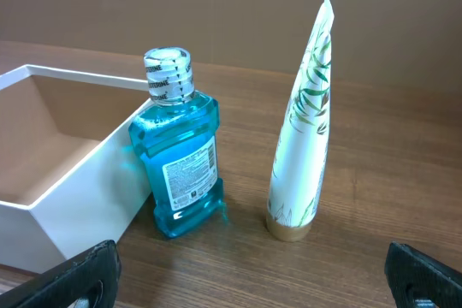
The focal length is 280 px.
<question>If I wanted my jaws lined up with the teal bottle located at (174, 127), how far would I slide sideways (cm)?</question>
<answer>6.6 cm left, approximately.</answer>
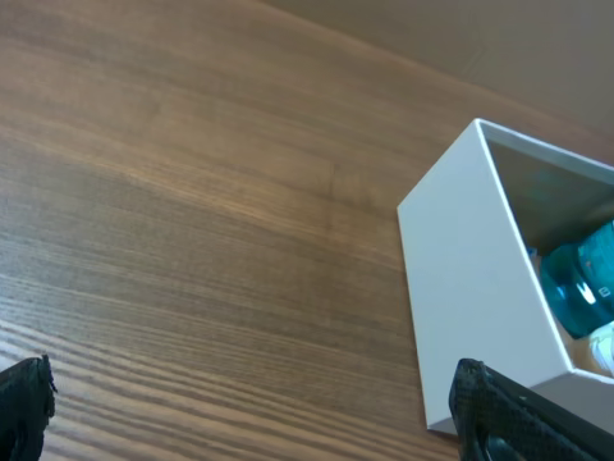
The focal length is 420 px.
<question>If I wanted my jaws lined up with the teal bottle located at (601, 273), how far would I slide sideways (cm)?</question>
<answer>26.4 cm right, approximately.</answer>
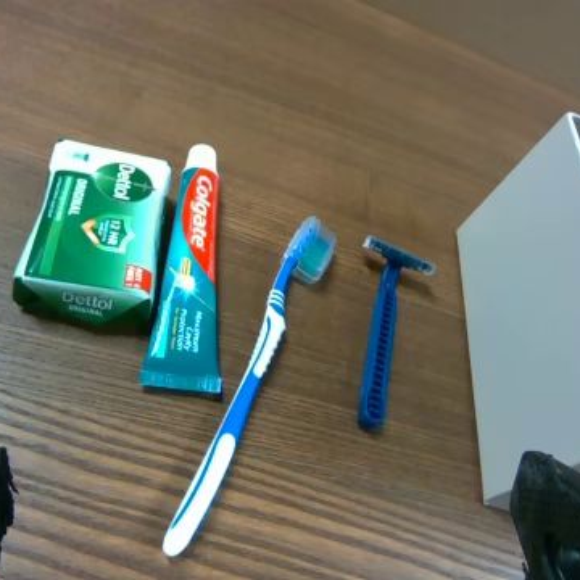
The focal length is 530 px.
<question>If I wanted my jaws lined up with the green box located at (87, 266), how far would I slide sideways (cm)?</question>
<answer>7.4 cm left, approximately.</answer>
